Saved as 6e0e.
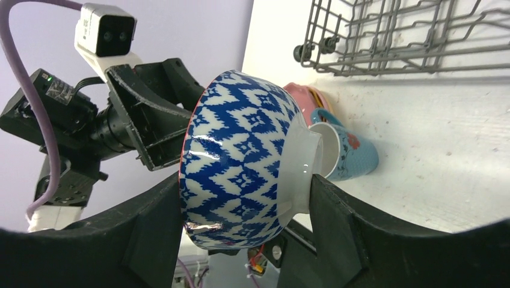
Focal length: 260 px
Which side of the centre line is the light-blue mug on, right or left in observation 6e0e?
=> Right.
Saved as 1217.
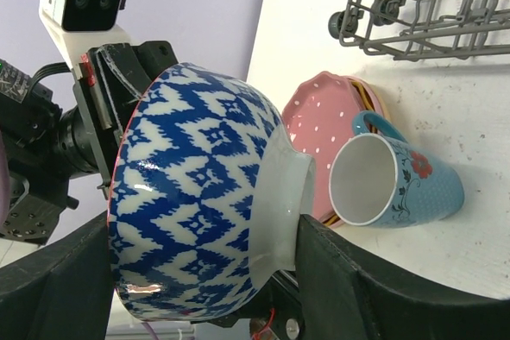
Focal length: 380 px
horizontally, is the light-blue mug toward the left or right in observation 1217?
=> Right.
